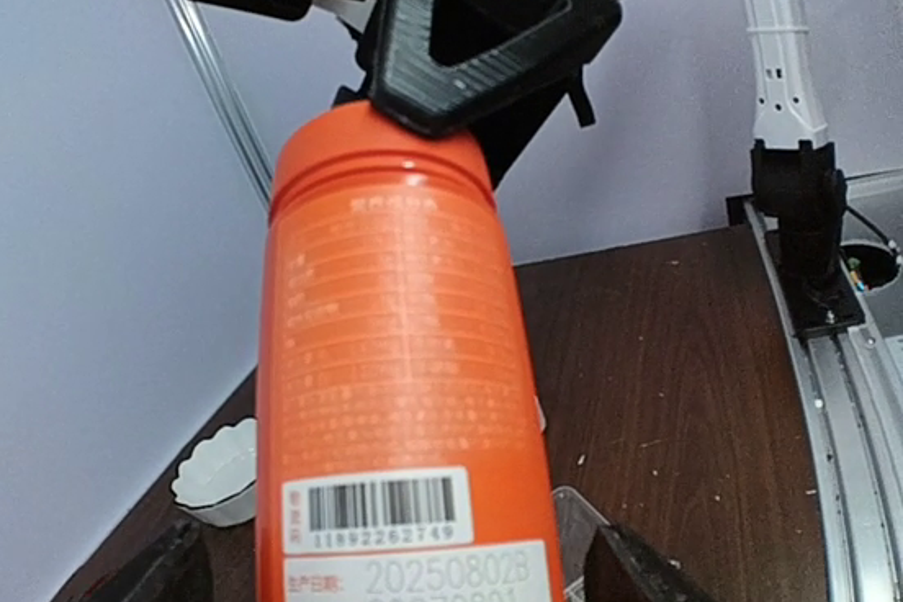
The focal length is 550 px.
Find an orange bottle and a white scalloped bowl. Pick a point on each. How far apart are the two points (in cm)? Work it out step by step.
Orange bottle: pixel (406, 534), depth ≈ 6.9 cm
White scalloped bowl: pixel (206, 486), depth ≈ 55.5 cm
Difference in the image plane ≈ 28.9 cm
Depth difference = 55.5 - 6.9 = 48.6 cm
Total distance = sqrt(difference in the image plane^2 + depth difference^2) = sqrt(28.9^2 + 48.6^2) = 56.5 cm
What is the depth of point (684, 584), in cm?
6.7
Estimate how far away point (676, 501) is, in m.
0.332
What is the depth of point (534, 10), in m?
0.132
